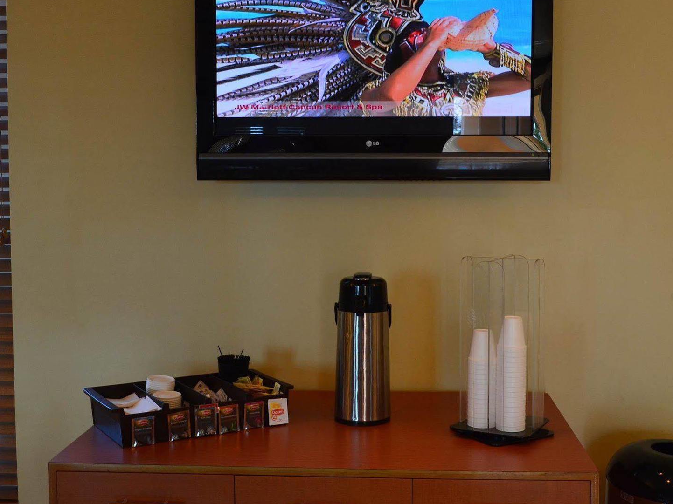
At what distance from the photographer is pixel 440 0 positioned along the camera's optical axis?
2.02 meters

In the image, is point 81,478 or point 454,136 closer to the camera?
point 81,478

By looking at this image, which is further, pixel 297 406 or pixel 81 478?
pixel 297 406

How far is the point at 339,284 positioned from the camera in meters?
2.12

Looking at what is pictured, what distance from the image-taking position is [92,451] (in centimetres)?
172

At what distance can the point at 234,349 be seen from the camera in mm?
2276

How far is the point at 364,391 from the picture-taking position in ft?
6.18

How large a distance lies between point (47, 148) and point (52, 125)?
0.08m

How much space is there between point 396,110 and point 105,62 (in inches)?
37.1

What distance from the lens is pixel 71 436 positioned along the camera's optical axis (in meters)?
2.30

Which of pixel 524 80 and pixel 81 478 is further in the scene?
pixel 524 80

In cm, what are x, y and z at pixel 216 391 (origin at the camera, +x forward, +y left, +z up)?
(201, 34, -40)

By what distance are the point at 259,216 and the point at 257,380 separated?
53cm

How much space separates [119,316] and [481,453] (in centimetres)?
124

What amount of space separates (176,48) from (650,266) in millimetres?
1621

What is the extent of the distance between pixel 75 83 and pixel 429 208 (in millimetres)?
1190

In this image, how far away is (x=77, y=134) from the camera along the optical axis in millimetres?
2255

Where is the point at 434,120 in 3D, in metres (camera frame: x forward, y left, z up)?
(2.04, -0.29, 0.38)

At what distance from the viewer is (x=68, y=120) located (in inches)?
88.8

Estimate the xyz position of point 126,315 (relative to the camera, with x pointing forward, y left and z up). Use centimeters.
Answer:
(228, 68, -20)

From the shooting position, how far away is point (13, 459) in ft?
7.97
